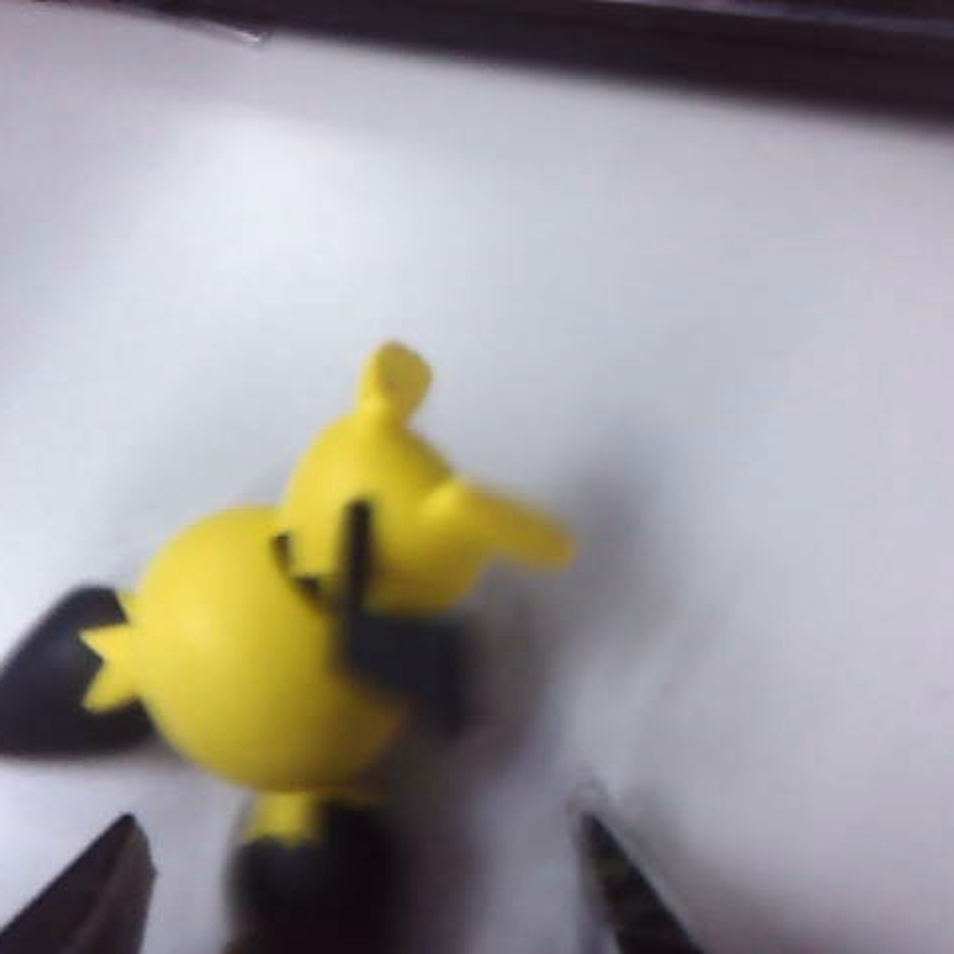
Prompt: Tell me the horizontal and vertical moves to align the end effector with the small bright yellow plastic doll near (318, 636). (in cm)
Response: Left 0 centimetres, up 2 centimetres

